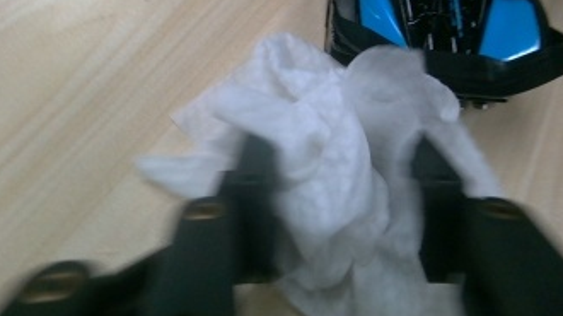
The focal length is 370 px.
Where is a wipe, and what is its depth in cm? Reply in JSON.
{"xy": [343, 118], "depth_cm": 9.0}
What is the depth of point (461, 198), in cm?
7.1
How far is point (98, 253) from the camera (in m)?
0.102
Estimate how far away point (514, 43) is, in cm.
10.5
